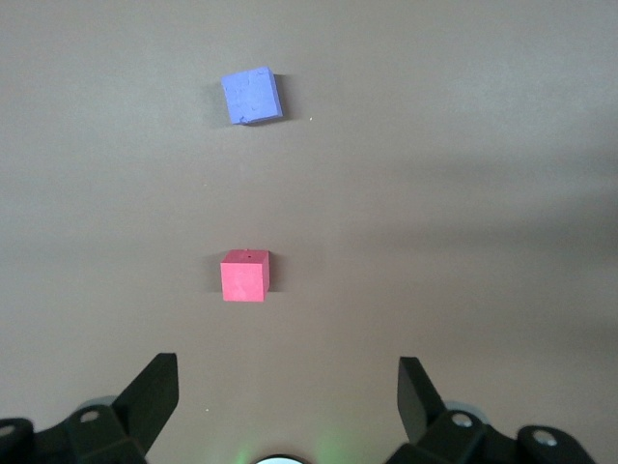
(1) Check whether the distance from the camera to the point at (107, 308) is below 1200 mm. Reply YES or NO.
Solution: YES.
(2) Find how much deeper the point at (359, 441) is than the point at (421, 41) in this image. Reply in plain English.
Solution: In this image, the point at (359, 441) is behind the point at (421, 41) by roughly 176 mm.
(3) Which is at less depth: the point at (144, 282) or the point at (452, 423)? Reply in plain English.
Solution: From the camera's viewpoint, the closer of the point at (144, 282) and the point at (452, 423) is the point at (452, 423).
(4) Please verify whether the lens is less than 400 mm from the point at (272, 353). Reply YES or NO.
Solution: NO.
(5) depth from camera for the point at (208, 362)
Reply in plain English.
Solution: The picture puts the point at (208, 362) at a depth of 642 mm.
